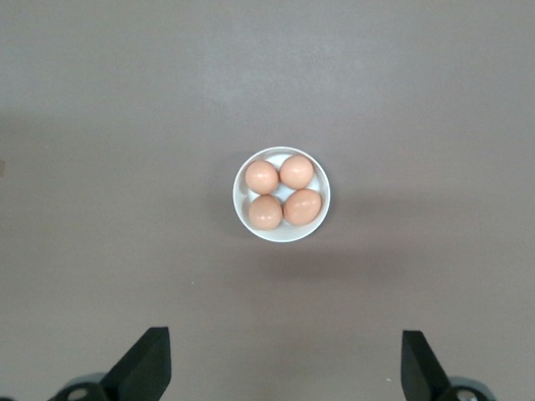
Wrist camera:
I need to center on the bowl located at [286, 233]. Shift left or right? left
How far is the tan egg located at [303, 206] from the end effector fingertips, in millimeters? 331 millimetres
How much more must the gripper move forward for its fingers to be level with the bowl located at [286, 233], in millimeters? 338 millimetres
